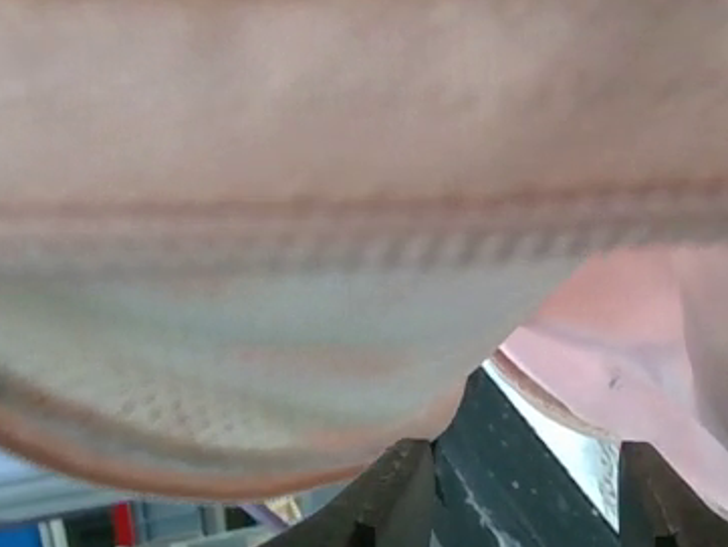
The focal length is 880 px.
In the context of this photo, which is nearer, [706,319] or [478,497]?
[706,319]

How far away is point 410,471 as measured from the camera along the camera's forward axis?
12.5 cm

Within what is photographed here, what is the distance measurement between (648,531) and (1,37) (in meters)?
0.08

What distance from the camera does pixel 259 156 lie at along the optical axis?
89 millimetres

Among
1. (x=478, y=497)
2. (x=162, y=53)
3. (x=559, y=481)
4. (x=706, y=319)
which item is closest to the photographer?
(x=162, y=53)

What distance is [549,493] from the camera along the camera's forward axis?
1.070ft

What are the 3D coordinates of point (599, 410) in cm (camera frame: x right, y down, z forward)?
(6.8, 4.0, 24.5)

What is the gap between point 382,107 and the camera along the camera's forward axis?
8.6 cm

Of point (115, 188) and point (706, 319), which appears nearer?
point (115, 188)

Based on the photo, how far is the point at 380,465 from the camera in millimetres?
130

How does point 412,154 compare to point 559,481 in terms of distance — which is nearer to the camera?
point 412,154

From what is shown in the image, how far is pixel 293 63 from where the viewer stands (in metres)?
0.09

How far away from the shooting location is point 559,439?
311 mm

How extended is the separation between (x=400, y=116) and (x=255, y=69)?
1.4 cm

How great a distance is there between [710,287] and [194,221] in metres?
0.14

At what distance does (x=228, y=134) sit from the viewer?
8.9 centimetres

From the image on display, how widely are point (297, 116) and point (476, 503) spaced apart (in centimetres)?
34.7

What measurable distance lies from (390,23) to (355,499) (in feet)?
0.20

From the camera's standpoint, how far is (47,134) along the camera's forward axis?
0.296 feet

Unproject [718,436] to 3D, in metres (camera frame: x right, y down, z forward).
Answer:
(0.087, 0.040, 0.201)

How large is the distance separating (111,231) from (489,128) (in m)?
0.04

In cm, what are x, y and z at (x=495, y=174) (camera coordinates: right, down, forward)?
(1.3, -1.0, 8.8)

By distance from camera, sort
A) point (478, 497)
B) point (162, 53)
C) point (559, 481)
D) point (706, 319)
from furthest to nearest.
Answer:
point (478, 497) > point (559, 481) > point (706, 319) > point (162, 53)
